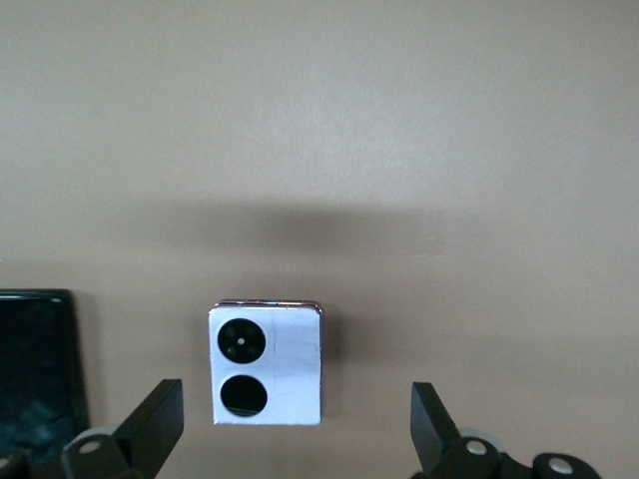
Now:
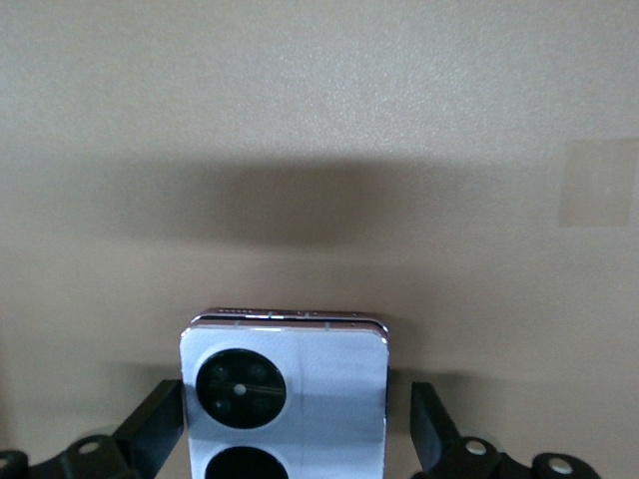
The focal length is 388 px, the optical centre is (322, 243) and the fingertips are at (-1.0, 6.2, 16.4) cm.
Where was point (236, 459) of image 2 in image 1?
[238, 382]
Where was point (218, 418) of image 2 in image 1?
[228, 358]
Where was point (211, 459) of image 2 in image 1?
[224, 383]
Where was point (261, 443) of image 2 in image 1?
[251, 373]
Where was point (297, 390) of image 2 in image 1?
[271, 341]
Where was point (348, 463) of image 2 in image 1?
[301, 384]
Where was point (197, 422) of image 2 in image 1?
[217, 360]
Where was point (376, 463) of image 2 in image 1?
[316, 384]
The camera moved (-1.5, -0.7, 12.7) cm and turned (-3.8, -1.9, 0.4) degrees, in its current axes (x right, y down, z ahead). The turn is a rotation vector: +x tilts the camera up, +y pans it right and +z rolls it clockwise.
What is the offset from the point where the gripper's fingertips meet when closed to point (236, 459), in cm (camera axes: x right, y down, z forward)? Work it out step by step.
Same point in image 1: (238, 382)
Lens distortion: small
With the camera's turn undone = (238, 382) rotated by (3.8, 1.9, -0.4) degrees = (254, 353)
Disparity in y = 353 - 459 = -106 px
Pixels from centre = 353 - 243 = 110 px
Depth = (focal length · move down - pixels from centre · move ahead) / disparity = (388 · (-0.7) - 110 · 12.7) / (-106) = (-271.6 - 1397) / (-106) = -1668.6 / (-106) = 15.7 cm
Right of the camera = (x - centre x) · depth / focal length = (236 - 322) · 15.7 / 388 = -3.5 cm
Down from the camera = (y - centre y) · depth / focal length = (459 - 243) · 15.7 / 388 = 8.7 cm
Offset = (right, down, depth) - fingertips = (-3.5, 8.7, 15.7) - (-1.0, 6.2, 16.4) = (-2.5, 2.5, -0.7) cm
Between the fingers? no
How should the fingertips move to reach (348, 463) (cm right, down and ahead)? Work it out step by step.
Same point in image 1: (301, 384)
Lens distortion: small
With the camera's turn undone = (301, 384) rotated by (3.8, 1.9, -0.4) degrees = (315, 355)
Disparity in y = 355 - 463 = -108 px
Pixels from centre = 355 - 243 = 112 px
Depth = (focal length · move down - pixels from centre · move ahead) / disparity = (388 · (-0.7) - 112 · 12.7) / (-108) = (-271.6 - 1422.4) / (-108) = -1694 / (-108) = 15.7 cm
Right of the camera = (x - centre x) · depth / focal length = (348 - 322) · 15.7 / 388 = 1.1 cm
Down from the camera = (y - centre y) · depth / focal length = (463 - 243) · 15.7 / 388 = 8.9 cm
Offset = (right, down, depth) - fingertips = (1.1, 8.9, 15.7) - (-1.0, 6.2, 16.4) = (2.1, 2.7, -0.7) cm
Between the fingers? no
